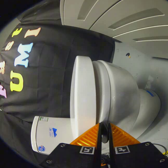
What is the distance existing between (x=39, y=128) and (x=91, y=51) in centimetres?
100.0

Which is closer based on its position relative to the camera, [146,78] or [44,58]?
[146,78]

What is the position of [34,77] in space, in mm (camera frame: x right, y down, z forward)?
(-650, -104, 974)

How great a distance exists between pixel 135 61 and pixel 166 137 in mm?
652

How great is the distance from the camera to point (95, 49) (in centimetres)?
96.8

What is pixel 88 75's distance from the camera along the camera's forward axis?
0.469ft

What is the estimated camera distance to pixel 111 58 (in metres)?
1.035

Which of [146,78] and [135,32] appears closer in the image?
[135,32]

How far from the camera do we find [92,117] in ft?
0.404

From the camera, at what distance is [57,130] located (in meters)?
0.410

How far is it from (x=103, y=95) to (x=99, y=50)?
0.990m

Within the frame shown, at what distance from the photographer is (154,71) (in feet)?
1.259

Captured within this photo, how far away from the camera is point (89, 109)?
125mm

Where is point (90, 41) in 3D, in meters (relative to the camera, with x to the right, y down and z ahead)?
(0.048, -0.598, 0.934)

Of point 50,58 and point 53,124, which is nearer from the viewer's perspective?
point 53,124

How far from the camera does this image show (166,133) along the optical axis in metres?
0.206

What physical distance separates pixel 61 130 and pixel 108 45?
1.138 m
